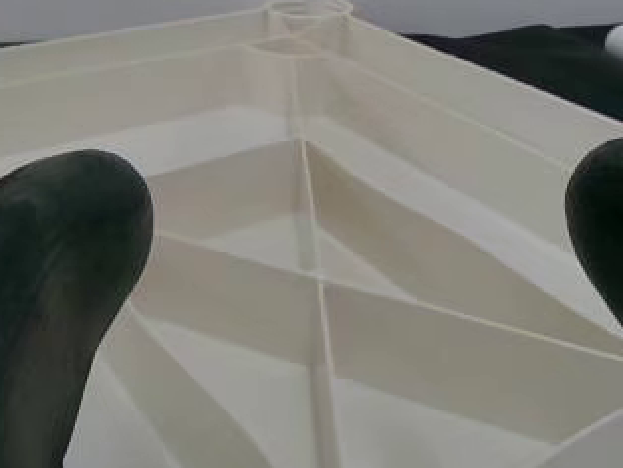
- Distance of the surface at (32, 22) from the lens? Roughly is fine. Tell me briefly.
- Looks like 523 millimetres.
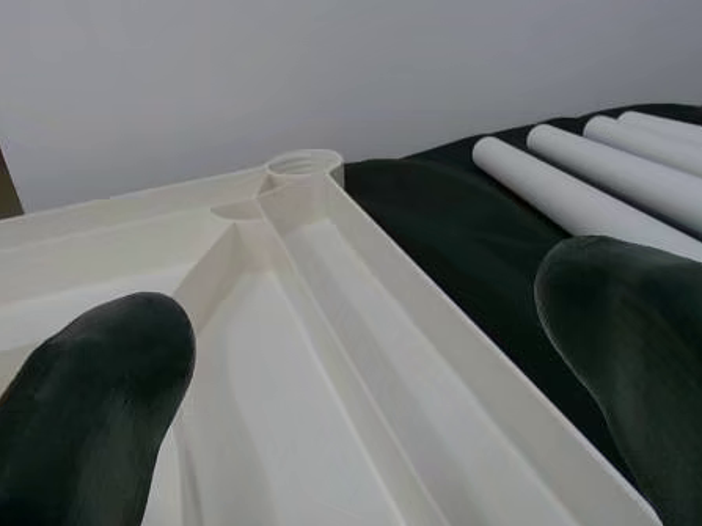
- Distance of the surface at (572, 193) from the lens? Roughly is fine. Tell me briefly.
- Looks like 426 millimetres.
